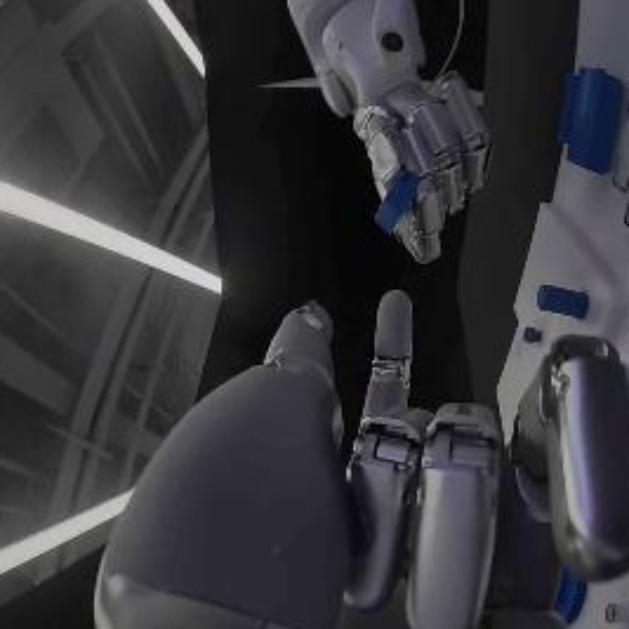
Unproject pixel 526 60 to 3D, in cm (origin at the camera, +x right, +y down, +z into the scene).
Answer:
(27.0, -27.6, 31.9)

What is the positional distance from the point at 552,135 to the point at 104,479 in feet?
11.891

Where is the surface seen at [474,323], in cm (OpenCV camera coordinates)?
(30.8, 0.8, 56.8)

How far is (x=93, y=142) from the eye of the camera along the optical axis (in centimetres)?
207.2

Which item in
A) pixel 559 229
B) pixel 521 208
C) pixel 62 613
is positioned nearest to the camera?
pixel 559 229

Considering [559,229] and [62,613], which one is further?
[62,613]

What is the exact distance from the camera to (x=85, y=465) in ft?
7.932

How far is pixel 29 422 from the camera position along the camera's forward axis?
1922mm

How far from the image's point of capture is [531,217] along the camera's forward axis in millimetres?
334

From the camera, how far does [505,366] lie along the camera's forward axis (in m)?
0.379

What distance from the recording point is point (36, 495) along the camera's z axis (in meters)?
1.955

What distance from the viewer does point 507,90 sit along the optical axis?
15.73 inches

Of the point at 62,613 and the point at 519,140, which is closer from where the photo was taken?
the point at 519,140

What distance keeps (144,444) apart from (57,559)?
1348 millimetres

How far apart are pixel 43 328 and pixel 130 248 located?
1110mm

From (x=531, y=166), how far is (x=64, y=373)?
3.080 meters

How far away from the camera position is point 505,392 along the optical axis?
14.54 inches

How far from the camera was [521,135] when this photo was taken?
355 millimetres

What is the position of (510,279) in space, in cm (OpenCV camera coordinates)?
(27.7, -4.8, 40.4)

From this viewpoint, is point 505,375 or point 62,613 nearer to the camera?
point 505,375

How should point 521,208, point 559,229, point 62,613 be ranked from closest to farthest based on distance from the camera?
point 559,229 < point 521,208 < point 62,613

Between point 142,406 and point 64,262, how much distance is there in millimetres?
1427

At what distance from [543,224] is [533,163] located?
0.332 ft
